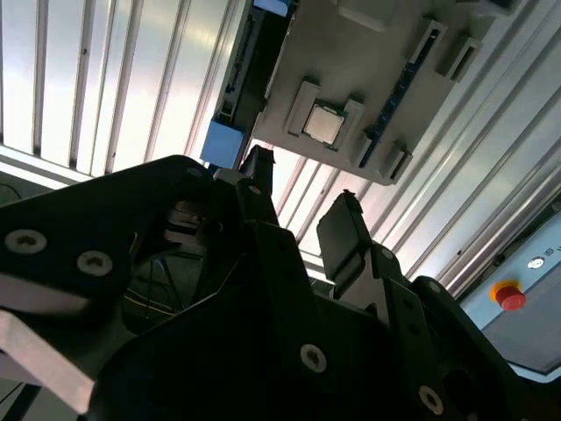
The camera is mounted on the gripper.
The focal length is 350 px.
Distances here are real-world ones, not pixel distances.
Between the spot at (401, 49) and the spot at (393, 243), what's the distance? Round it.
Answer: 0.23 metres.
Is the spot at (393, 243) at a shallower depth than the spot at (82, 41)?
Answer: No.
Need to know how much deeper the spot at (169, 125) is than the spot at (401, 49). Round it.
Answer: 0.06 metres.
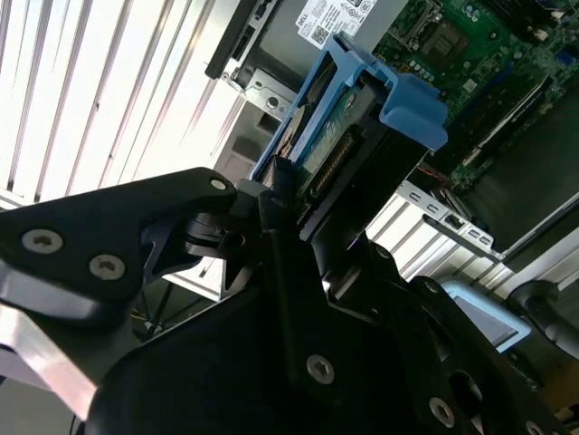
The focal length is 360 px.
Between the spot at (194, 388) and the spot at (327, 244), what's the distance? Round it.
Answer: 0.08 metres.
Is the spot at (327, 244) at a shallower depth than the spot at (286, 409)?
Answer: No.
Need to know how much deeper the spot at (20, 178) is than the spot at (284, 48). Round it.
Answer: 0.25 metres.
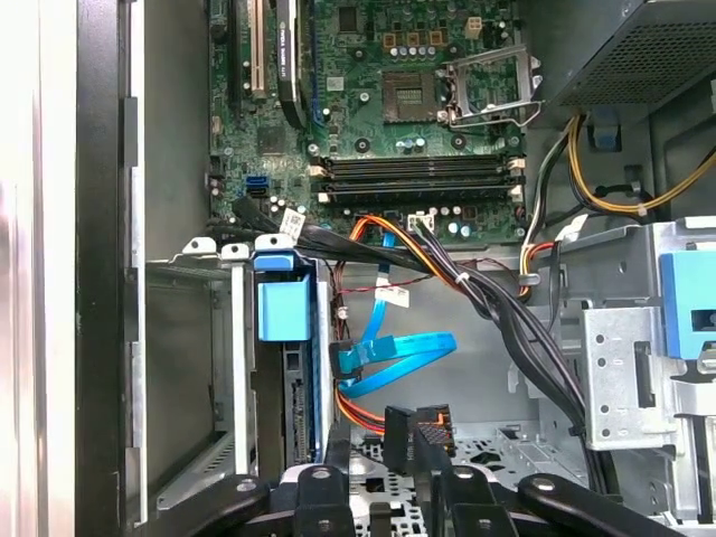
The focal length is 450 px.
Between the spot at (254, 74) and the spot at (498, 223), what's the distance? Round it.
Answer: 0.22 metres.
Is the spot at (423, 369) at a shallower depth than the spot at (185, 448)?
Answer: No.
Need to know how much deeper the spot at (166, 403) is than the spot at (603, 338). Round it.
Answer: 0.06 metres.
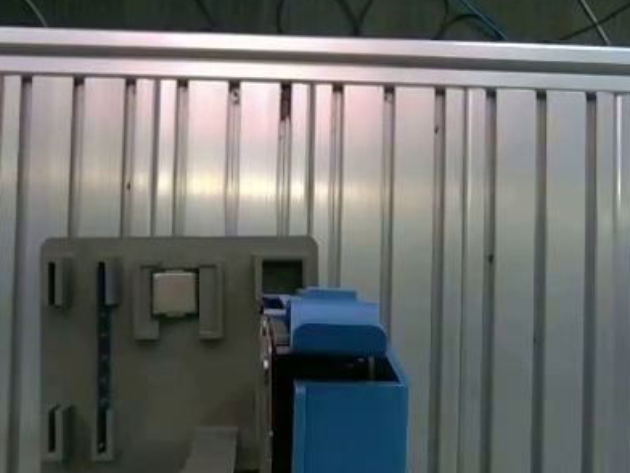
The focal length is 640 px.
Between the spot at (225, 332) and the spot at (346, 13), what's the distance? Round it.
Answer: 1.05 metres.
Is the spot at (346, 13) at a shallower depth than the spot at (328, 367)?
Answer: No.
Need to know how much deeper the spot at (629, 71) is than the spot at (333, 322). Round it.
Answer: 0.41 metres.
